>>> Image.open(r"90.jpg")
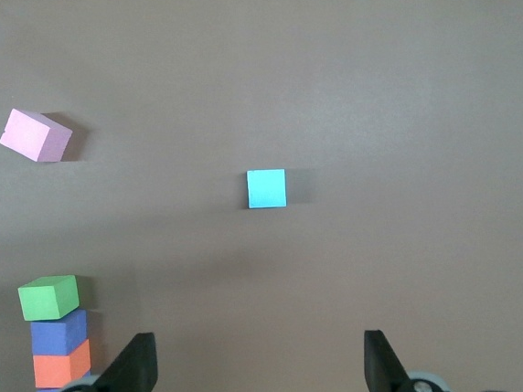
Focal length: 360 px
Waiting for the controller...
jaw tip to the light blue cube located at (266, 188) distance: 400 millimeters.
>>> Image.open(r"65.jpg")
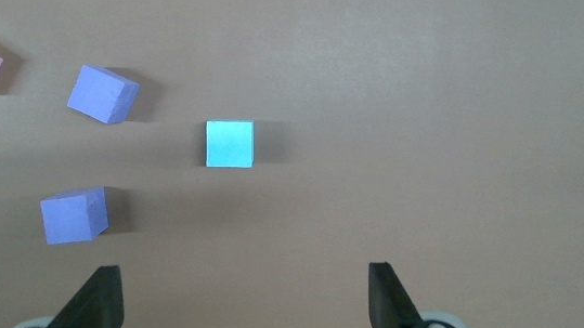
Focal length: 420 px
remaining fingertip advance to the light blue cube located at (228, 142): 375 millimeters.
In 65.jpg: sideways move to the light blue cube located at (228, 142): 44 millimeters to the left.
